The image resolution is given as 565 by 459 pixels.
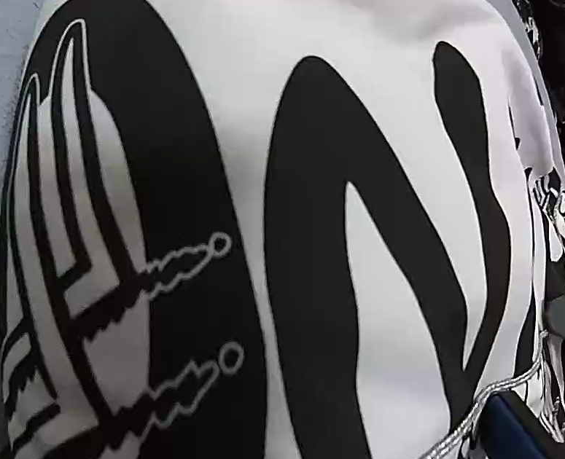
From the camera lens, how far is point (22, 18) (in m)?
0.115

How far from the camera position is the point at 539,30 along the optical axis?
0.803m

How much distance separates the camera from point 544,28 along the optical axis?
2.583ft

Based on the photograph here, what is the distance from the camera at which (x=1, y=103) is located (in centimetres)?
10.7

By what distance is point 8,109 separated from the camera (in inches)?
4.28

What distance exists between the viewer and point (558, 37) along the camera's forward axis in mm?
755
